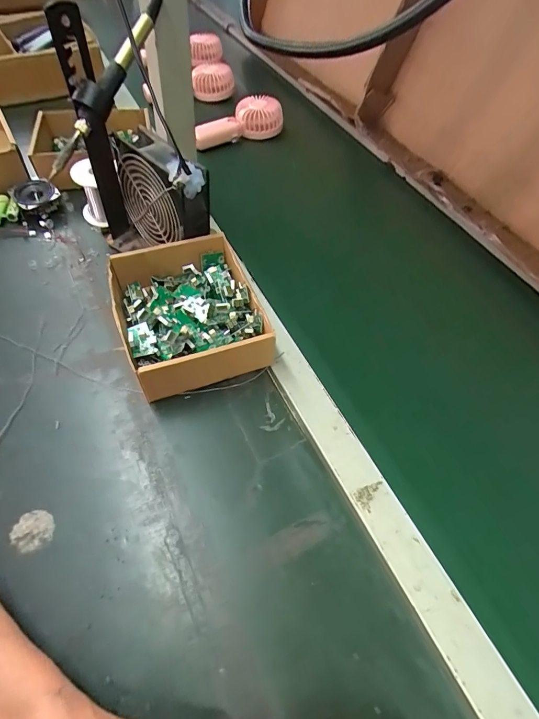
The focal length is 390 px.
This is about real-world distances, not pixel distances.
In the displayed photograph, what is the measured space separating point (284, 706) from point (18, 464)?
11.21 inches

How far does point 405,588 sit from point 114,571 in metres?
0.23

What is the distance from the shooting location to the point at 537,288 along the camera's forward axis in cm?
51.9

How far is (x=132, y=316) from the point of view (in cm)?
41.6

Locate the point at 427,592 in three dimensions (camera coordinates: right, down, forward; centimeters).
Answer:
(12.4, 18.3, 30.9)

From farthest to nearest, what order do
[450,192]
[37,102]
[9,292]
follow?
[37,102] > [450,192] > [9,292]

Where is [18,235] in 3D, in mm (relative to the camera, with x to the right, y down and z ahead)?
(-328, -161, 515)

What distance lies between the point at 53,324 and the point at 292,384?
0.921 ft

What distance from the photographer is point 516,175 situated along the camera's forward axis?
58.4 centimetres

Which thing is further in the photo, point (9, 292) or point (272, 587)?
point (9, 292)

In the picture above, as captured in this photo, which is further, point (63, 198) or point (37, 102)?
point (37, 102)

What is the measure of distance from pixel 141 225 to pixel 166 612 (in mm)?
423

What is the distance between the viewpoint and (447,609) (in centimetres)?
30.3

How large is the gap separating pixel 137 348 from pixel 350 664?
31.4cm

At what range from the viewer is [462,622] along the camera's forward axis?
0.981ft

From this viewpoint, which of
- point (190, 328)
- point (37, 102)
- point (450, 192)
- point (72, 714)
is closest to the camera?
point (72, 714)

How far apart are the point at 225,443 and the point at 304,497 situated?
88mm

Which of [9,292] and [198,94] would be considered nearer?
[9,292]

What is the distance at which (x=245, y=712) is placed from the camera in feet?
0.87

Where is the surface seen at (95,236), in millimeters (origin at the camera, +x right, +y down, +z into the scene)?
(-235, -167, 534)

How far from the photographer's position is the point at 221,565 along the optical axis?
0.32 meters

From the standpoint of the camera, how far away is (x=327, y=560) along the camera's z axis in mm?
321

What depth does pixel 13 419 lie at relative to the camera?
0.37 meters
